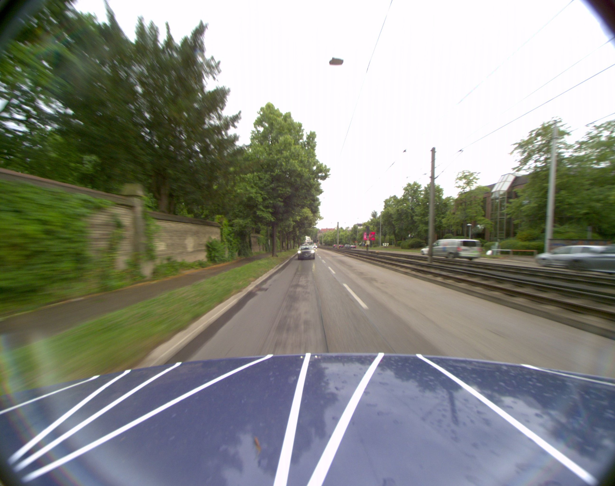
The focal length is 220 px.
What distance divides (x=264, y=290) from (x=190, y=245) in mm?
6066

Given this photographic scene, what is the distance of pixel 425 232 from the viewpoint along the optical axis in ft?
139

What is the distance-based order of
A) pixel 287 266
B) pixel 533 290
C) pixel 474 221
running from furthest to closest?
pixel 474 221
pixel 287 266
pixel 533 290

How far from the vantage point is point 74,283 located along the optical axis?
540 cm

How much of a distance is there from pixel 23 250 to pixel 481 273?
1612 centimetres

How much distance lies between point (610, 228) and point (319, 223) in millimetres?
33355

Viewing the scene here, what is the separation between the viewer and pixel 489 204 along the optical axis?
37673 mm

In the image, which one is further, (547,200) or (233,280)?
(547,200)

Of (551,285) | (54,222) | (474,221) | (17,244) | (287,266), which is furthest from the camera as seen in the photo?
(474,221)

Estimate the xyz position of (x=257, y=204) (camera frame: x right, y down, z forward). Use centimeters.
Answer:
(-374, -296, 1578)

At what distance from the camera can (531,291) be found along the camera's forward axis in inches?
261

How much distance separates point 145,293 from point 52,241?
7.91 ft

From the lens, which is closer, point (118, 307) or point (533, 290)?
point (118, 307)

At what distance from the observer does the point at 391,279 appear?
9961mm

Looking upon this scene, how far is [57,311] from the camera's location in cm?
469

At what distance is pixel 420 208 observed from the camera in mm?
44822

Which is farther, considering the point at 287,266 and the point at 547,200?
the point at 547,200

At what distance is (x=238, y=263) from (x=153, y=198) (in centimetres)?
662

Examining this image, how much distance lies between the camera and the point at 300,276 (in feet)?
36.0

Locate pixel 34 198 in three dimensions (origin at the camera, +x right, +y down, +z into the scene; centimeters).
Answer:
(-582, -99, 459)

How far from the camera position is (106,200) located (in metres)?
6.61

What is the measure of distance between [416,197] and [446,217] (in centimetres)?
1288

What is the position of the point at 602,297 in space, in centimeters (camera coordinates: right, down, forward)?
(807, 142, 593)
